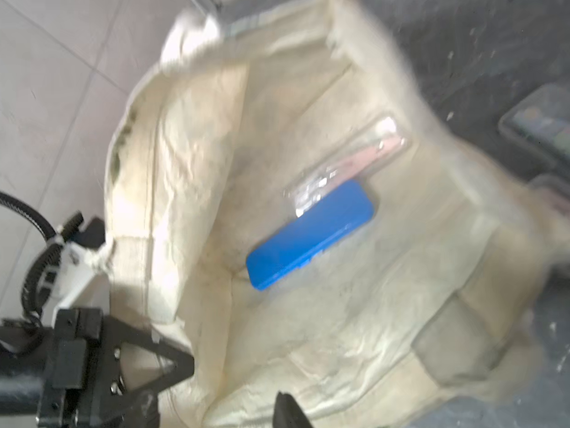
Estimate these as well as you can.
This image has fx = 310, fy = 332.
Question: checking depth order, the canvas bag at (x=342, y=336) or pixel (x=290, y=219) nearer the camera?
Answer: canvas bag at (x=342, y=336)

Question: Depth reading at pixel (x=128, y=337)? (Unit: cm) A rough figure will do. Leave out the unit.
Answer: 21

Question: For this image, determine the depth of pixel (x=85, y=26). (Unit: cm) A rough figure will do. Leave out the unit.
Answer: 53

Question: what is distance of pixel (x=544, y=376) to the camera
(Unit: cm) A rough figure will do. Leave out the unit.
Answer: 26

Question: checking depth order, pixel (x=173, y=425) or pixel (x=445, y=29) nearer the camera?
Answer: pixel (x=173, y=425)

Question: What is the distance between the camera and pixel (x=189, y=216)? (Unit: cm) A rough figure will do. Leave out the unit.
Answer: 22

Question: In three-dimensional space, how far apart are the canvas bag at (x=342, y=336) and pixel (x=544, y=376)? (Unit: cm) A rough figure will do. Leave out the unit.
Answer: 14

